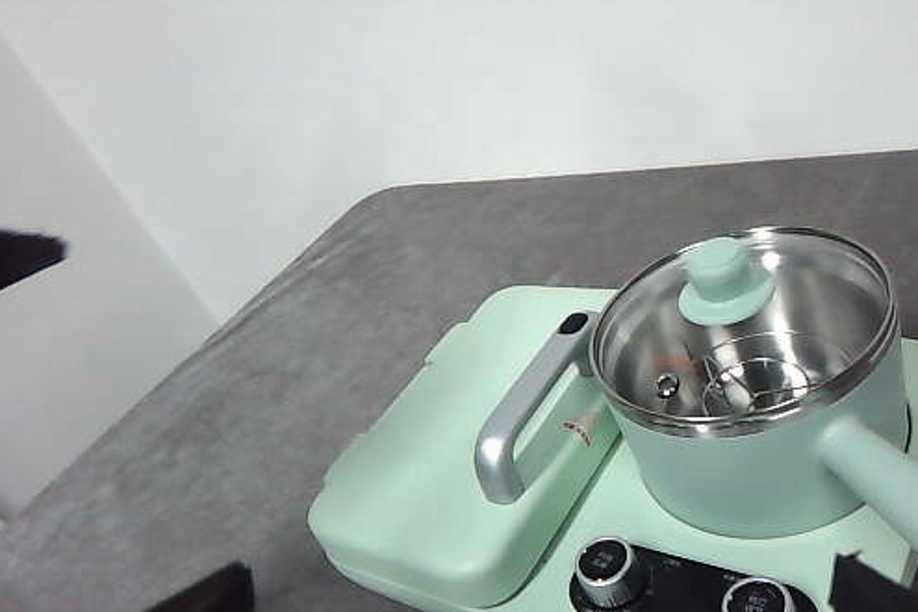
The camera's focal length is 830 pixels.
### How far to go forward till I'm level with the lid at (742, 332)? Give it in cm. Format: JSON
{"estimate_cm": 30.4}

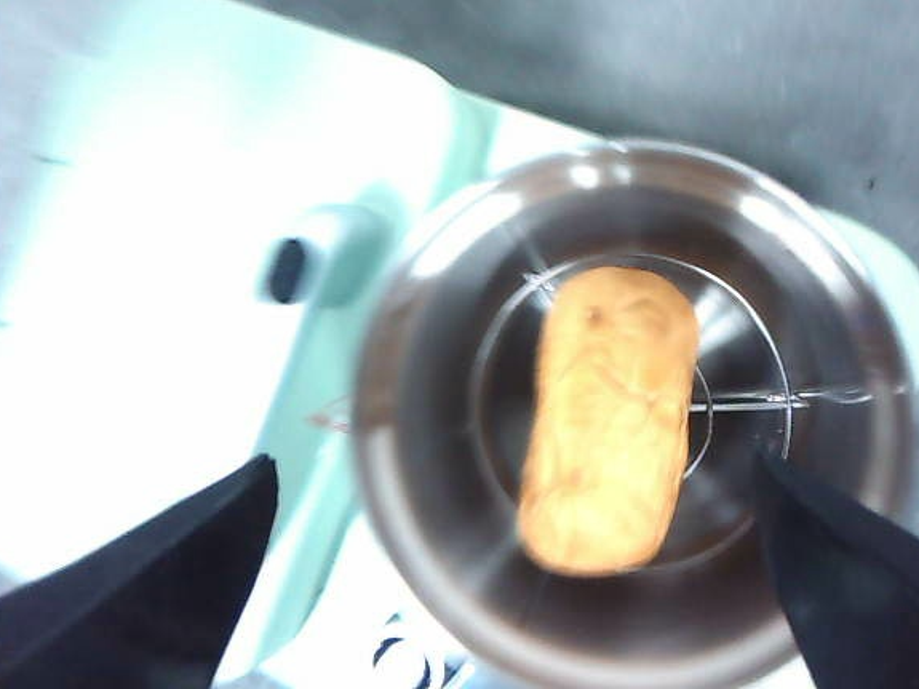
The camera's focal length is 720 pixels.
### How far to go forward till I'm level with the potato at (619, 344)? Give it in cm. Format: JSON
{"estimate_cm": 7.8}

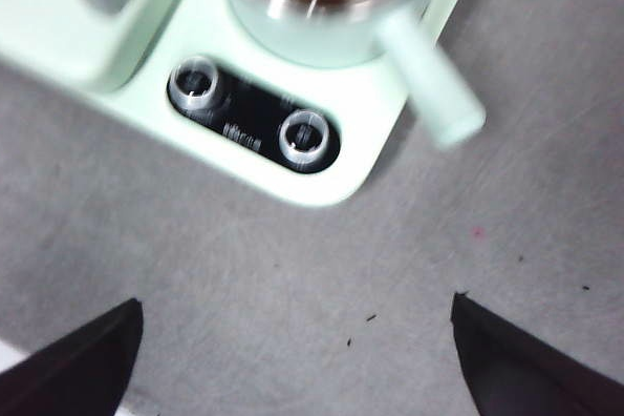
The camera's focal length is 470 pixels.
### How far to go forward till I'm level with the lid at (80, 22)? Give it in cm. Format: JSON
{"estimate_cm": 23.9}

